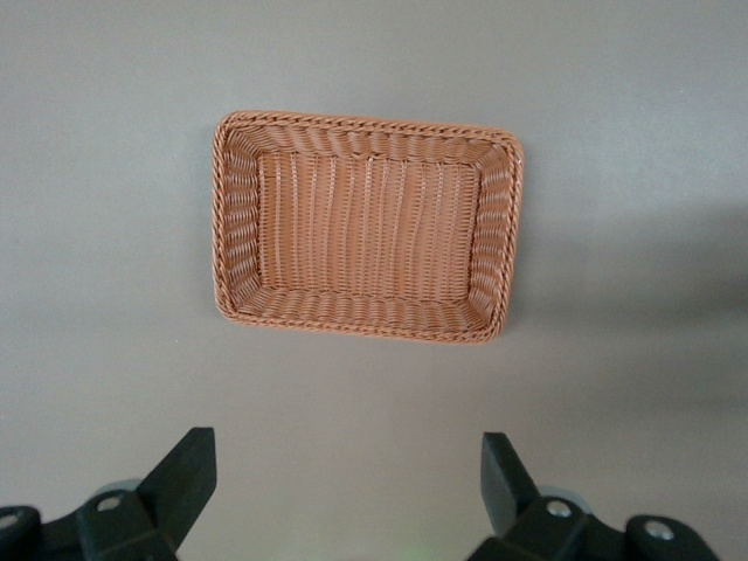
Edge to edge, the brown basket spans 9.6 in.
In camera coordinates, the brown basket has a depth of 22.5 in.
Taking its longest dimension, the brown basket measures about 13.5 in.
